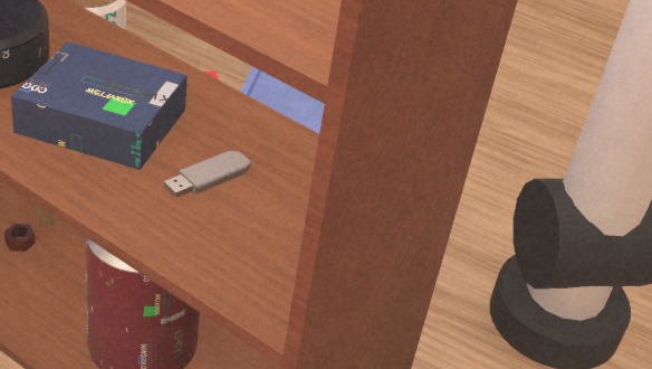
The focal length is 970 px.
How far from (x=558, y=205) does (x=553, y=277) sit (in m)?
0.051

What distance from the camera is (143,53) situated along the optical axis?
0.670m

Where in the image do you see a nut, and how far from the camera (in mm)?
[22, 233], 737 mm

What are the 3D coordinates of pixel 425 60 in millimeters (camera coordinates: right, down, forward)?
(44, -55, 430)

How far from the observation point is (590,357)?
0.710 meters

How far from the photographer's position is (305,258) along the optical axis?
434mm

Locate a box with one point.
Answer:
(99, 104)

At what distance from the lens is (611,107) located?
61.2cm

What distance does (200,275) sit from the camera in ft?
1.680

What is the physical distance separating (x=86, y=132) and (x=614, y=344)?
41.1 cm

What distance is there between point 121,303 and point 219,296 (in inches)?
4.73

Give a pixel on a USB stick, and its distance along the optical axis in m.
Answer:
(208, 173), 0.566 m

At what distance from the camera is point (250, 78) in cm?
93.9

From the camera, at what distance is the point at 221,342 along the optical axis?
686 millimetres

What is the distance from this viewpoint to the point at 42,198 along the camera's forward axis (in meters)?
0.542

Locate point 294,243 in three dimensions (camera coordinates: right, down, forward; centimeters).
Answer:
(-1.8, 3.3, 54.1)
